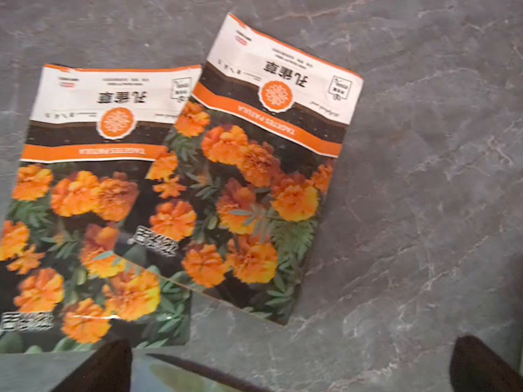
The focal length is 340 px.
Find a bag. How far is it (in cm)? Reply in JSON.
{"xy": [79, 291], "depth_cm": 19.4}
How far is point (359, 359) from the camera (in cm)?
19.2
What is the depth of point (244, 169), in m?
0.220
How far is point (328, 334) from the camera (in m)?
0.196
